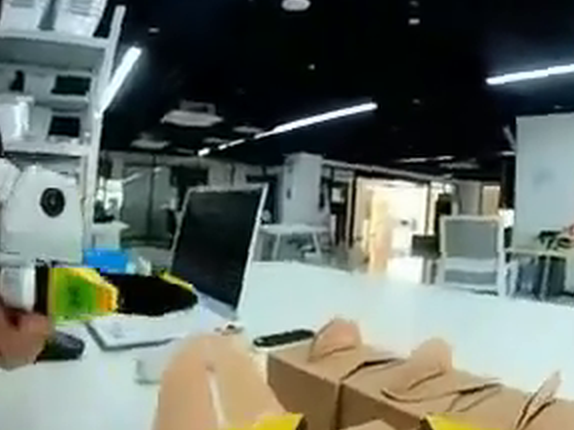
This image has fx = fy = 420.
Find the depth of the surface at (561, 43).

I'd say 280.0 cm.

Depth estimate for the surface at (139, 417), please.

Approximately 39.3 cm.

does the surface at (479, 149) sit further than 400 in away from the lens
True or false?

False

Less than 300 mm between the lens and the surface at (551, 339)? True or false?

False

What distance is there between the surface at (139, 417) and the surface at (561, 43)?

Just about 380.8 cm.

